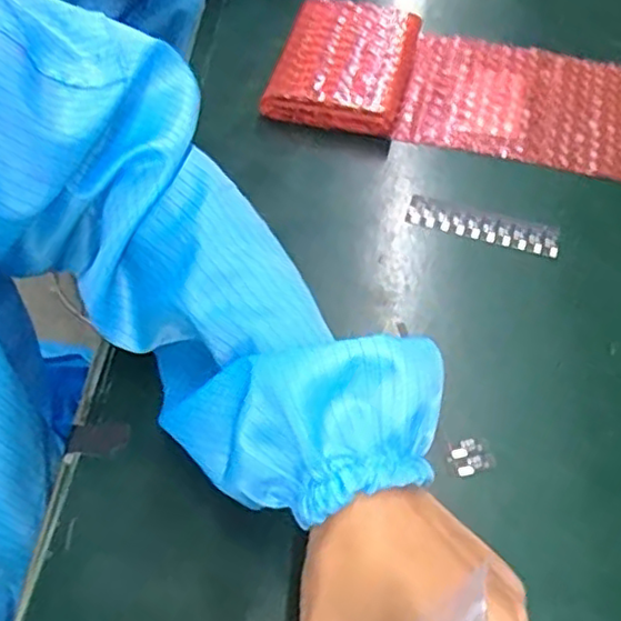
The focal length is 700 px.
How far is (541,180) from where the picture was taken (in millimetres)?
479

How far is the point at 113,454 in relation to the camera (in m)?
0.37

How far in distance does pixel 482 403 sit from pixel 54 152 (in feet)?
0.83

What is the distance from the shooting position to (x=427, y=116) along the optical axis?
0.51 metres

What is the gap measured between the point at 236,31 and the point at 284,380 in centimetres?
39.7

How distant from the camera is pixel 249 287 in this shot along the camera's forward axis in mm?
303

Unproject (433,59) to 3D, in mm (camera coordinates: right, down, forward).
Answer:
(93, -188, 535)

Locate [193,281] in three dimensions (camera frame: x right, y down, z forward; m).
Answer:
(-0.051, -0.012, 0.304)

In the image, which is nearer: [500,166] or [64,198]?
[64,198]

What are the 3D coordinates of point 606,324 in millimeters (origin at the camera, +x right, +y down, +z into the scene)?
(174, 9, 416)

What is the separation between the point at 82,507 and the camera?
36.1cm

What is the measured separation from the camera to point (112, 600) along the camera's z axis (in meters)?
0.34

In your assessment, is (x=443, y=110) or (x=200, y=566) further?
(x=443, y=110)

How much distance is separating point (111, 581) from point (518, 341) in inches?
10.24

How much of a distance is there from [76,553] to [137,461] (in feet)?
0.18

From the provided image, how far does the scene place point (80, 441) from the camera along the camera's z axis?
0.38m

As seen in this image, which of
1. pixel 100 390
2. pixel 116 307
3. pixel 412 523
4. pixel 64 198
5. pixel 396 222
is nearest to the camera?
pixel 412 523

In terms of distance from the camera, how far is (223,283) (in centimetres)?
30.3

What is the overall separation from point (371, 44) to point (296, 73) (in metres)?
0.06

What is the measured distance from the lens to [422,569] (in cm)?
24.5

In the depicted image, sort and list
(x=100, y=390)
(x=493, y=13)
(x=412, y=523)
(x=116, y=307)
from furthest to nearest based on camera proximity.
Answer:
(x=493, y=13) → (x=100, y=390) → (x=116, y=307) → (x=412, y=523)

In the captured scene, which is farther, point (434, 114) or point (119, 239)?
point (434, 114)

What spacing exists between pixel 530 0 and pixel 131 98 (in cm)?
57.6
